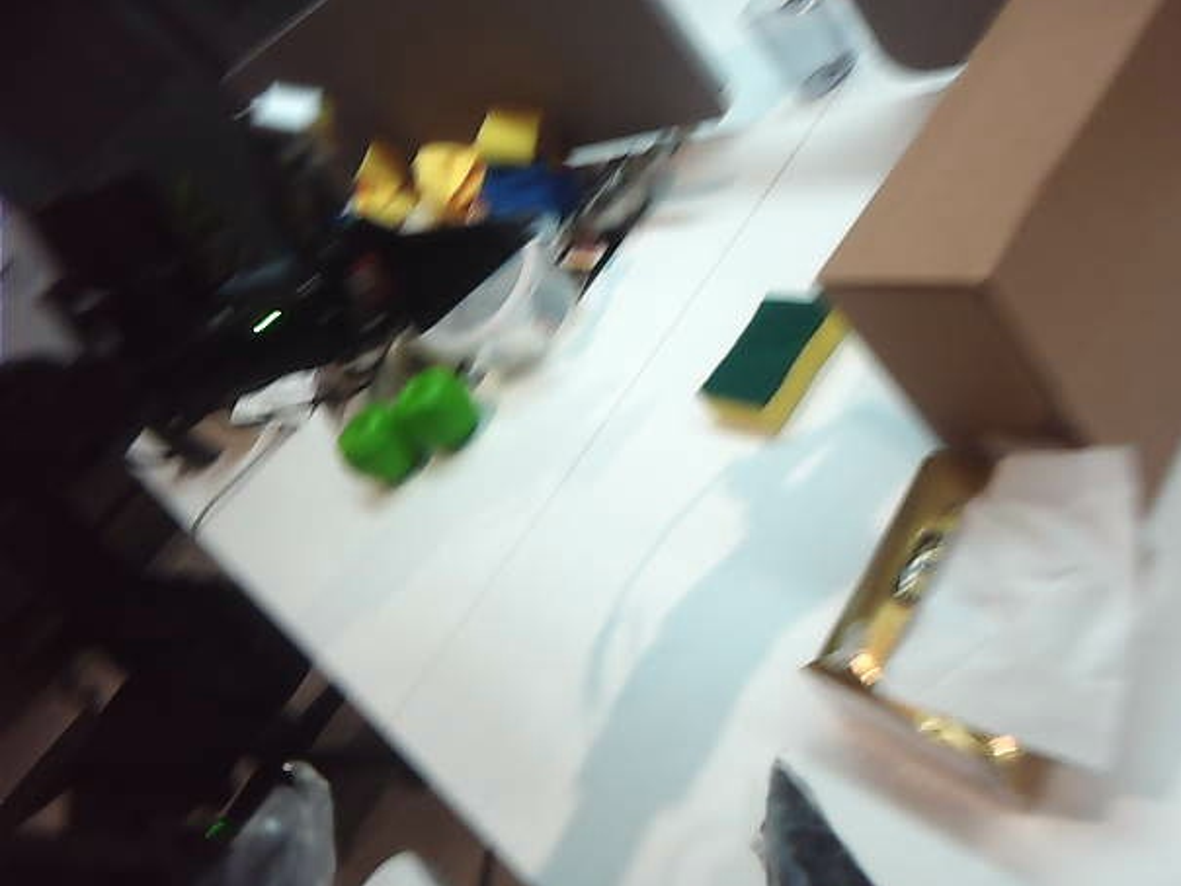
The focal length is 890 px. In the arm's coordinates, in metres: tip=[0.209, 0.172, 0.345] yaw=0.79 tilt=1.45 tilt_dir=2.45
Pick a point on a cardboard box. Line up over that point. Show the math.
Cardboard box: pixel (1043, 274)
Spot straight below the gripper: below the picture
Gap right in the picture: about 0.084 m
Gap up in the picture: about 0.261 m
Picture right, in the arm's axes = (cos(yaw), sin(yaw)) = (cos(0.79), sin(0.79)) = (0.704, 0.710)
Picture up, in the arm's axes = (-sin(yaw), cos(yaw)) = (-0.710, 0.704)
Move = gap right * picture right + gap up * picture up = 0.084 * (0.704, 0.710) + 0.261 * (-0.710, 0.704) = (-0.126, 0.243) m
New position = tip + move = (0.209, 0.172) + (-0.126, 0.243) = (0.083, 0.415) m
Distance to move = sqrt((-0.126)^2 + 0.243^2) = 0.274 m
Lined up before moving (within 0.02 m)? 0.274 >= 0.02, so no
